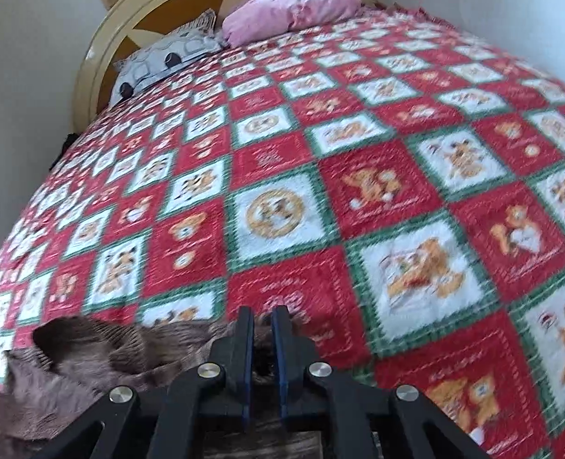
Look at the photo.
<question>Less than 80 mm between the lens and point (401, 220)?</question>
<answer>no</answer>
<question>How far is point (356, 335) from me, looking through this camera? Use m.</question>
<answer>0.158</answer>
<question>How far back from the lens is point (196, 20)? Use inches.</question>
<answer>42.0</answer>
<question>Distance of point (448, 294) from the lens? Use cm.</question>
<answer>15.4</answer>
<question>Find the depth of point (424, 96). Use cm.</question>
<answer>31.7</answer>
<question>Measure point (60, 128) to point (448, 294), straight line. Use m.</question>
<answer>2.054</answer>
